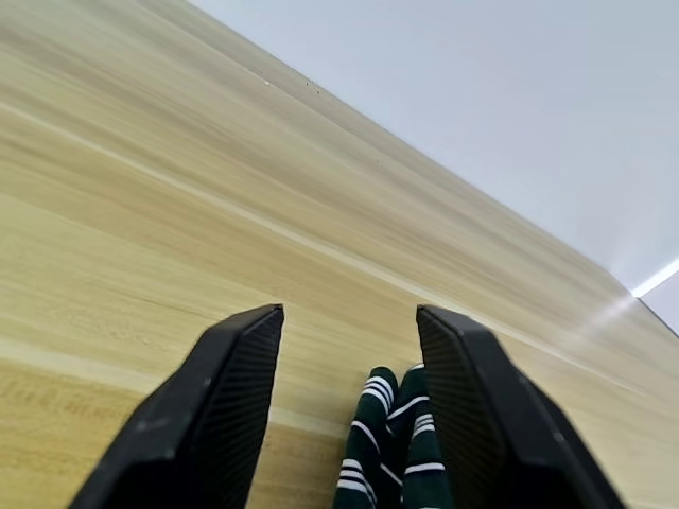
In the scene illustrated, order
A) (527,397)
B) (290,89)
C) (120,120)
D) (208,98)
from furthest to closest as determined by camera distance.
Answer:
1. (290,89)
2. (208,98)
3. (120,120)
4. (527,397)

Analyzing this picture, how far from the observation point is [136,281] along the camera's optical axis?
5.70 inches

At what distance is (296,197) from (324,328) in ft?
0.426

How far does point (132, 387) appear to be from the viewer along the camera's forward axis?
115 mm

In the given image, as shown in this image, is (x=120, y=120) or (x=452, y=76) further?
(x=452, y=76)

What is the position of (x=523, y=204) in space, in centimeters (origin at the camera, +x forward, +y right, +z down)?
(64.6, 35.9, -14.7)

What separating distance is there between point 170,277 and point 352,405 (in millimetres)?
108

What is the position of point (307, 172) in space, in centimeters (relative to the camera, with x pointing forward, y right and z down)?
(30.6, -3.6, -10.1)

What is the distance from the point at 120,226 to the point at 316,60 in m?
0.463

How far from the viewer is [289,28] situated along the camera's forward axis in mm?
476

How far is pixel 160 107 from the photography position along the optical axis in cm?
25.3

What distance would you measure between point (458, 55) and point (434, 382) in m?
0.565

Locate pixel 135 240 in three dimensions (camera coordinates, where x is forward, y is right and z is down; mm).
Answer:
(159, -103, -18)

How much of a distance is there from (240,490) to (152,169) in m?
0.199

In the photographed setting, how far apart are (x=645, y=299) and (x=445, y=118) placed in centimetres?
66.8

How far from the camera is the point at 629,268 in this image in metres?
0.735

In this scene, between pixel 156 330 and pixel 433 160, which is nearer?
pixel 156 330

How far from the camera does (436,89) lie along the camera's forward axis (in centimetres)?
51.8

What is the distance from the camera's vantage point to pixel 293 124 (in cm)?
37.3

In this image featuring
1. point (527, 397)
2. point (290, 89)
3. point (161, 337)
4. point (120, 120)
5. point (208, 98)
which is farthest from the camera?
point (290, 89)

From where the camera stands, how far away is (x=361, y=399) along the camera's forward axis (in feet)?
0.499

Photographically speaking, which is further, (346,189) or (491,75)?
(491,75)

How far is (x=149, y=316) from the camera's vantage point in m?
0.137
